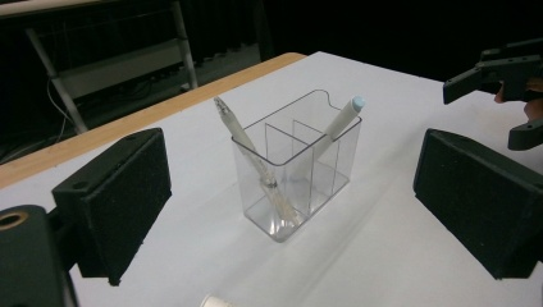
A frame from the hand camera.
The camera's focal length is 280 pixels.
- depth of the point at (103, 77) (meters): 1.611
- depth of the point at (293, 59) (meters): 0.730
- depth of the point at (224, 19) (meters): 2.504
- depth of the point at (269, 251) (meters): 0.271
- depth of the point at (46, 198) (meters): 0.340
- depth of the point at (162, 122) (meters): 0.468
